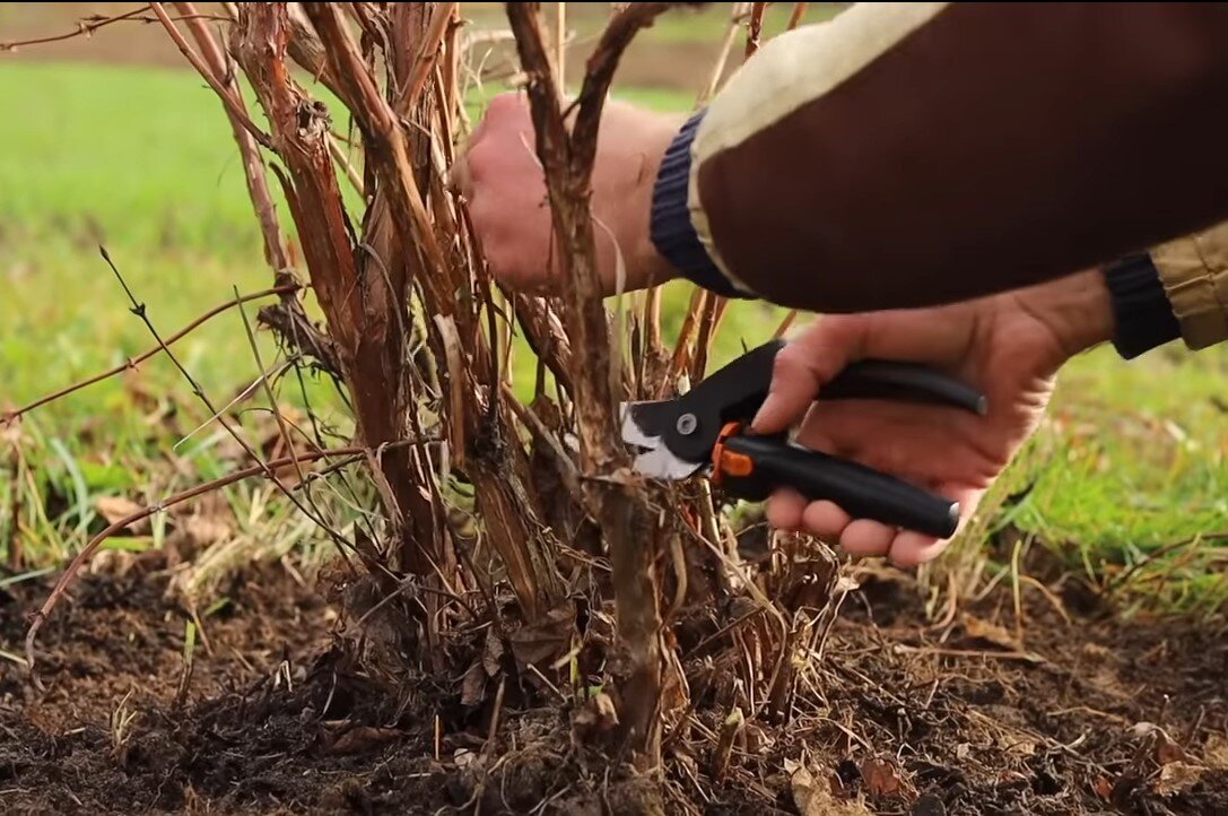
Query: Is it the case that the black handle near (833, 483) lies farther from the camera than the spot at pixel (1203, 159)?
[a] Yes [b] No
Result: a
Query: Quick check: how far is the ribbed cuff near (678, 216) from the spot at pixel (1120, 661)?
[a] 44 centimetres [b] 97 centimetres [c] 29 centimetres [d] 65 centimetres
Result: d
Query: Distance from camera to the bare branch near (163, 506) minus distance to the ribbed cuff near (678, 216): what is it?
[a] 15 centimetres [b] 9 centimetres
Result: a
Query: How far is the brown stalk near (339, 279) from me, looking through this camera?
[a] 32 centimetres [b] 17 centimetres [c] 60 centimetres [d] 114 centimetres
Result: d
Query: What's the distance to the pruning shears near (776, 456) from the camera position?
[a] 195 centimetres [b] 105 centimetres
Result: b
Query: Distance from camera to the spot at pixel (904, 700): does it exceed 50 centimetres?
[a] No [b] Yes
Result: b
Query: Estimate how far from the lens the spot at pixel (992, 224) is.
[a] 39 centimetres [b] 91 centimetres [c] 26 centimetres [d] 60 centimetres
Result: b
Query: If you stretched a string from the brown stalk near (339, 279) straight to the black handle near (833, 483), how long would it be?
[a] 14 centimetres [b] 10 centimetres [c] 21 centimetres [d] 30 centimetres
Result: d
